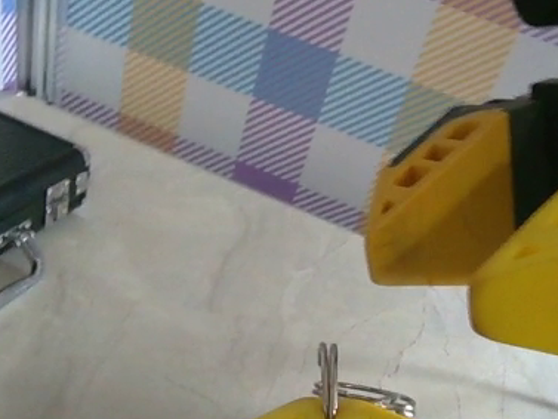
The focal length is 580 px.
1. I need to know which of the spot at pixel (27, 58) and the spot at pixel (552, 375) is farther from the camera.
the spot at pixel (27, 58)
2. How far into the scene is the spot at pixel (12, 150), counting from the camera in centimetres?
50.2 centimeters
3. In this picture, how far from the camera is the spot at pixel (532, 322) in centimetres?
11.6 centimeters
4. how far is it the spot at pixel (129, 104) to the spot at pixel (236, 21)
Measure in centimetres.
19.6 centimeters
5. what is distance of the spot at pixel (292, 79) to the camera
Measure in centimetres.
69.3 centimeters
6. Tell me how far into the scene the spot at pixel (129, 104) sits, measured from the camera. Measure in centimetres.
78.9 centimeters
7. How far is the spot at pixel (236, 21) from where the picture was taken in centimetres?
68.9 centimeters
